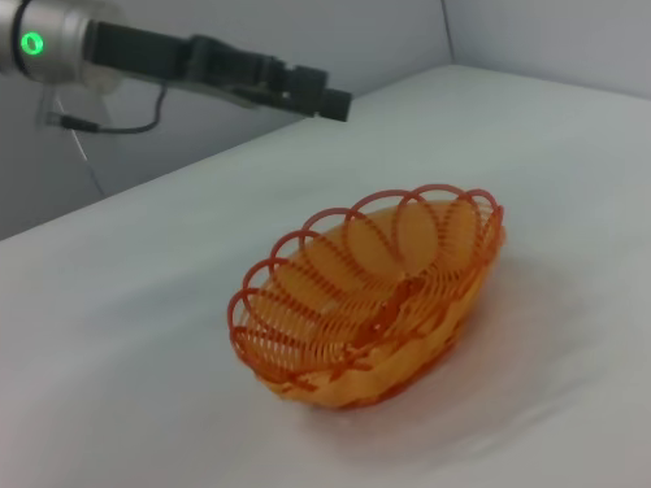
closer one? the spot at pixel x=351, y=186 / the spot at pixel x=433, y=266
The spot at pixel x=433, y=266 sits closer.
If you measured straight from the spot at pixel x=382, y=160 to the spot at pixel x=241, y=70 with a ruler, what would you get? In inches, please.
I get 11.4 in.
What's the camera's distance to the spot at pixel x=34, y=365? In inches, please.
Looks like 20.7 in.
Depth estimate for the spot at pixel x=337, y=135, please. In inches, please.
I'd estimate 31.2 in.
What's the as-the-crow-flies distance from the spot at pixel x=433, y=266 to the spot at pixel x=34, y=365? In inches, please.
Best guess: 10.7 in.
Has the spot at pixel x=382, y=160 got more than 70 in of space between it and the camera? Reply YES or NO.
NO
